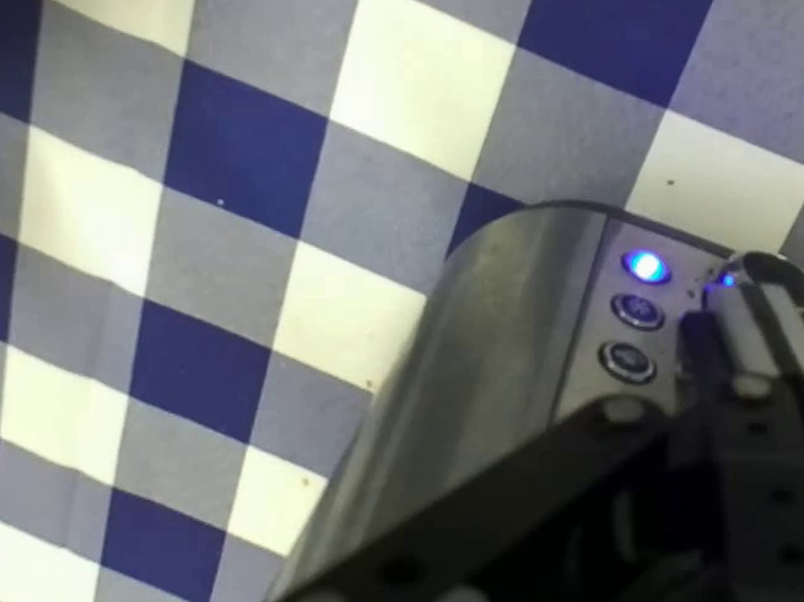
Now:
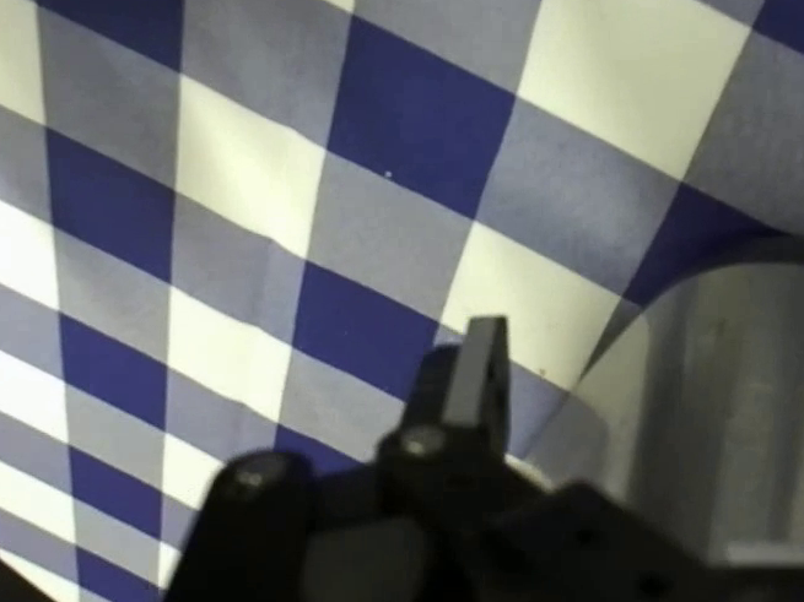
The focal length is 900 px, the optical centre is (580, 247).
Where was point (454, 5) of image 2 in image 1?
[277, 44]
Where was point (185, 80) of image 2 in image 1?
[34, 131]
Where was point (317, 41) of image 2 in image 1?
[154, 84]
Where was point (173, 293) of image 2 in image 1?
[10, 353]
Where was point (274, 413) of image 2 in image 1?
[109, 476]
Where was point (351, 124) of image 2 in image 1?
[185, 159]
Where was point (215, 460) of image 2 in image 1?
[44, 541]
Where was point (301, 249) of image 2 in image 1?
[139, 288]
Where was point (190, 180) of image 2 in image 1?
[34, 230]
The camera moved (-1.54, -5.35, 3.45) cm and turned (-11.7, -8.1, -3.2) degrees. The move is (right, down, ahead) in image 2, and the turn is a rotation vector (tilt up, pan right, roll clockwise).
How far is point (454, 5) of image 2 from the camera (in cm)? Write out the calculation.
Same point in image 1: (277, 44)
Lens distortion: small
Without the rotation = (277, 44) rotated by (11.7, 8.1, 3.2) degrees = (414, -164)
Disparity in y = -164 - 5 = -169 px
Pixels from centre = -164 - 247 = -411 px
Depth = (focal length × move down - pixels from centre × move ahead) / disparity = (900 × (-5.35) - (-411) × 3.45) / (-169) = (-4815 - (-1417.95)) / (-169) = -3397.05 / (-169) = 20.1 cm
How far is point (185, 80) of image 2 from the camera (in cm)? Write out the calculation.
Same point in image 1: (34, 131)
Lens distortion: small
Without the rotation = (34, 131) rotated by (11.7, 8.1, 3.2) degrees = (186, -75)
Disparity in y = -75 - 80 = -155 px
Pixels from centre = -75 - 247 = -322 px
Depth = (focal length × move down - pixels from centre × move ahead) / disparity = (900 × (-5.35) - (-322) × 3.45) / (-155) = (-4815 - (-1110.9)) / (-155) = -3704.1 / (-155) = 23.9 cm
